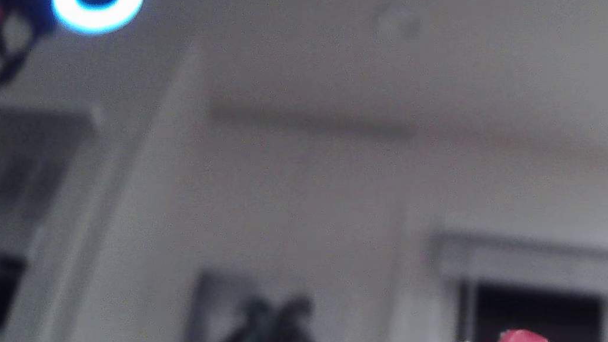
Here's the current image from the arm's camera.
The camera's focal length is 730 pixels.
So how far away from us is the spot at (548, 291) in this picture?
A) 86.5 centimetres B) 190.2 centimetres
B) 190.2 centimetres
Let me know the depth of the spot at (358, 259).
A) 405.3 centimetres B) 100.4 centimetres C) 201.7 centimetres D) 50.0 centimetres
C) 201.7 centimetres
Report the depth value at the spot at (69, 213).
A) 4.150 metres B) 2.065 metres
B) 2.065 metres
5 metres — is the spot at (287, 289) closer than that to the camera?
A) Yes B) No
A) Yes
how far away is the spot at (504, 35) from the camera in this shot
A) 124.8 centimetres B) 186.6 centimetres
B) 186.6 centimetres
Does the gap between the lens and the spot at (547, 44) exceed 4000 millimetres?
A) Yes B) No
B) No
